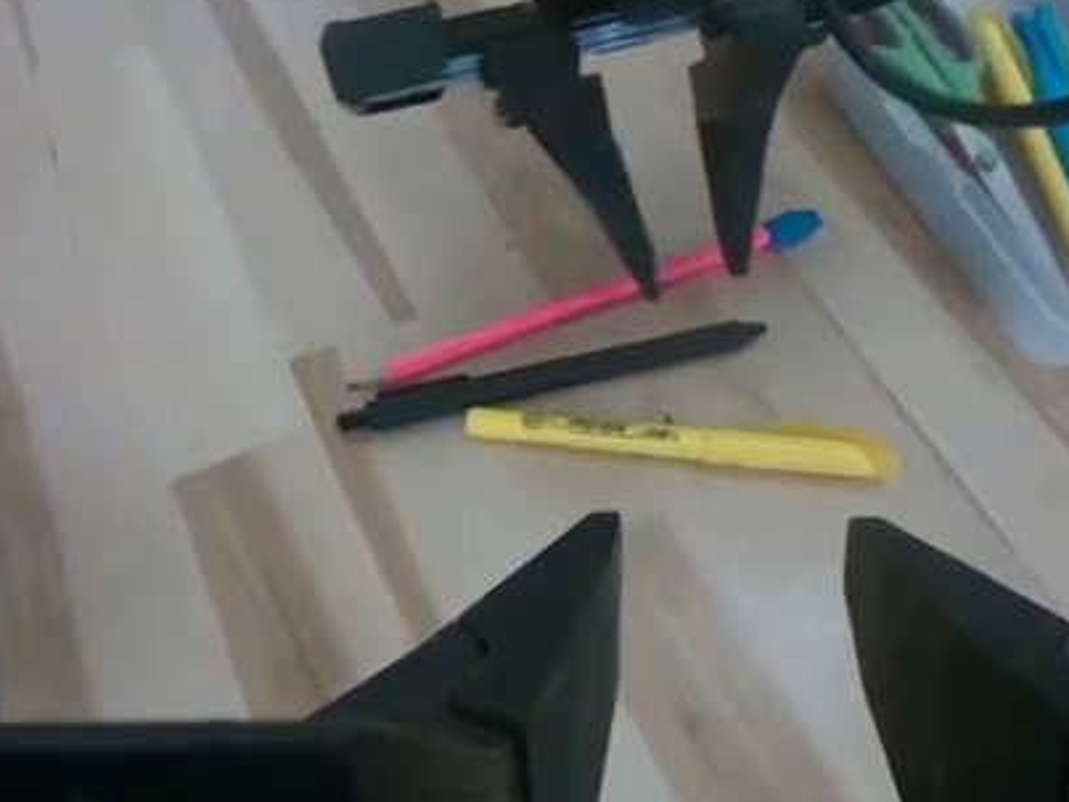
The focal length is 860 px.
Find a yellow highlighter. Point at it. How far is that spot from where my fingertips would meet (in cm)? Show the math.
Where the fingertips would meet: pixel (741, 547), depth ~ 10.9 cm
Yellow highlighter: pixel (681, 448), depth ~ 27.2 cm
Ahead = object depth - fingertip depth = 27.2 - 10.9 = 16.3 cm
Right of the fingertips ~ -0.3 cm
Down from the fingertips ~ -0.3 cm
Total distance = sqrt(ahead**2 + right**2 + down**2) = sqrt(16.3**2 + (-0.3)**2 + (-0.3)**2) = 16.3 cm
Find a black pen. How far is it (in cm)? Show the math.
Position in the image: (554, 374)
Edges: (338, 421), (761, 326)
Size in pixels = sqrt((761 - 338)**2 + (421 - 326)**2) = 434 px
Physical size ~ 14.3 cm
Depth = focal length * physical size / size in pixels = 860 * 14.3 / 434 = 28.3 cm
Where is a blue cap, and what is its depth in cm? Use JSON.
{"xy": [795, 228], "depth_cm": 32.7}
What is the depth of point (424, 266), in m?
0.304
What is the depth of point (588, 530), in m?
0.101
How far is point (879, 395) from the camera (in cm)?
30.1
